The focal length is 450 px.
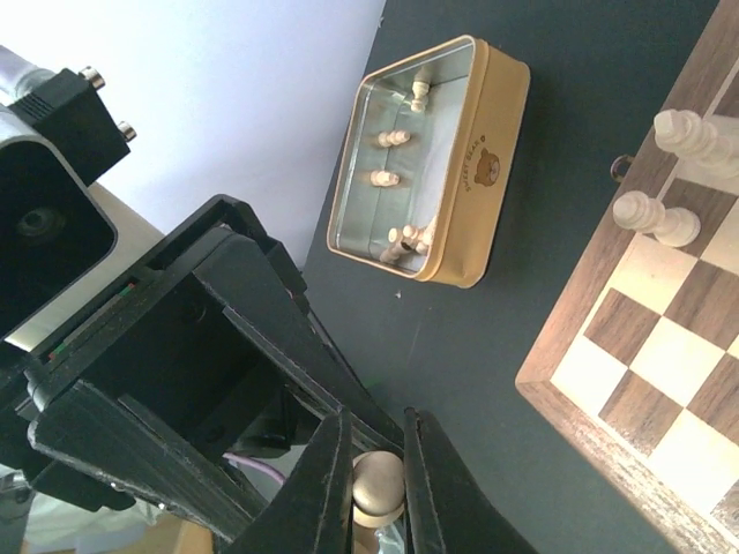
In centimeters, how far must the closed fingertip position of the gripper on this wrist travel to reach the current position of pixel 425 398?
31.1

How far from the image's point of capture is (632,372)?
222mm

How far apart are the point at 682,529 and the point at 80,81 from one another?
26.8 cm

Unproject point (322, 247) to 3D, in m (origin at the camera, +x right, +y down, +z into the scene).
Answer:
(-0.059, -0.043, 0.637)

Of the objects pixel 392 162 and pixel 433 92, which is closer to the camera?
pixel 433 92

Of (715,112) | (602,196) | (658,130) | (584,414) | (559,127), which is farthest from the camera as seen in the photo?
(559,127)

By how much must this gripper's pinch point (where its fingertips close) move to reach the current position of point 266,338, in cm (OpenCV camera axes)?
(-2.8, -1.8, 2.2)

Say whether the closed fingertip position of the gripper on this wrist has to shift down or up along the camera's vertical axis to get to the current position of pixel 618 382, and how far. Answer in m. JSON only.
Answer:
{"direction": "down", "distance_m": 0.020}

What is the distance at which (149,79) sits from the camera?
571mm

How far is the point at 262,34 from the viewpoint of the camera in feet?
1.97

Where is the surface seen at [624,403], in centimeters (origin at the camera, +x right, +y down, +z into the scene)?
(12.9, 6.2, 22.3)

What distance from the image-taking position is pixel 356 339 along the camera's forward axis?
514 mm

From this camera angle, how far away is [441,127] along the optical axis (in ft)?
1.38

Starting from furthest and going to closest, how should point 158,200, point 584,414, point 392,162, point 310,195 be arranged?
point 310,195 > point 158,200 > point 392,162 > point 584,414

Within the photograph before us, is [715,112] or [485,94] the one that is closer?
[715,112]

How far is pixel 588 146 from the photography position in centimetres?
28.9

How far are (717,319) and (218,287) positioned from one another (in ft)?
0.68

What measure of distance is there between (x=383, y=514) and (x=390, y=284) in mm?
386

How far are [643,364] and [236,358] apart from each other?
0.626 ft

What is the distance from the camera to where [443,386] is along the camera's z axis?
0.38 m

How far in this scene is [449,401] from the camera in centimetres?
36.7

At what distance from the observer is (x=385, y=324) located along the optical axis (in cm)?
46.8

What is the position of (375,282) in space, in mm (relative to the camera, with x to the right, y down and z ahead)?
(12, 4, 495)

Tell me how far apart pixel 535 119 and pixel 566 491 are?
25.3 cm

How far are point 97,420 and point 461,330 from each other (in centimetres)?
29.5

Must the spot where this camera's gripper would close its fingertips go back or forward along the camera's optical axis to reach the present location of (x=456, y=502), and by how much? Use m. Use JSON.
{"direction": "back", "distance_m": 0.039}

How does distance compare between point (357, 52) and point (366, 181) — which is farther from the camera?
point (357, 52)
